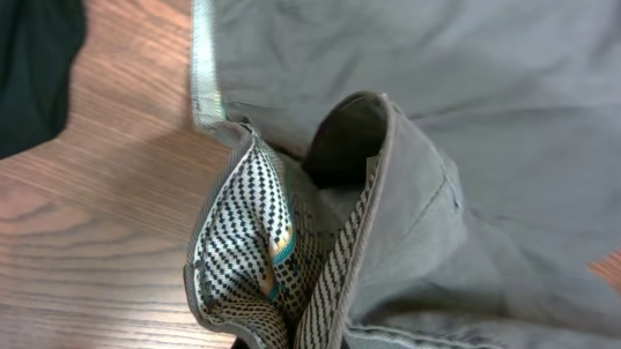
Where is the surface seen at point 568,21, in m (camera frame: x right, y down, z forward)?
(0.256, -0.152, 0.388)

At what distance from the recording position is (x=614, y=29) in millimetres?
409

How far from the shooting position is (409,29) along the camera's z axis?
330mm

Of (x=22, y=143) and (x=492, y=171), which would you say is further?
(x=492, y=171)

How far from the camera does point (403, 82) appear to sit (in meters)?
0.331

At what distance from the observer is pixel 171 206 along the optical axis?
279 mm

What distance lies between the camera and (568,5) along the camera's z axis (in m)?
0.386

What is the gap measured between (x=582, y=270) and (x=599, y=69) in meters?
0.216

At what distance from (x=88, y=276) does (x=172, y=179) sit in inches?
3.69

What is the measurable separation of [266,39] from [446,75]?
0.165 meters

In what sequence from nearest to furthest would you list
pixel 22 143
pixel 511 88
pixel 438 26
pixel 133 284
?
pixel 22 143, pixel 133 284, pixel 438 26, pixel 511 88

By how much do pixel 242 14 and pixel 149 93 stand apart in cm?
9.1

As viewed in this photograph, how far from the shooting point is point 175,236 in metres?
0.282

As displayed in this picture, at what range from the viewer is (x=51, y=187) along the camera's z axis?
25.1 cm

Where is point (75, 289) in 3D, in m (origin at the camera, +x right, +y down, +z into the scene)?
(-0.172, 0.084, 0.262)

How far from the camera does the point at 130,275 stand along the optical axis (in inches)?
10.77

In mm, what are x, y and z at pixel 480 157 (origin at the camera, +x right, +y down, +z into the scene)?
(160, -16, 363)

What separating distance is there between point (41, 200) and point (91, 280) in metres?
0.067

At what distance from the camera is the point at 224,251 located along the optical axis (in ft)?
0.277

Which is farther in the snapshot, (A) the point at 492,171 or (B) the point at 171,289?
(A) the point at 492,171

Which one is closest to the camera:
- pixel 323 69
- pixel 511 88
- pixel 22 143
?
pixel 22 143

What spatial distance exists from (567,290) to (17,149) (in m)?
0.513

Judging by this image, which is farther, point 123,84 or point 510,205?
point 510,205
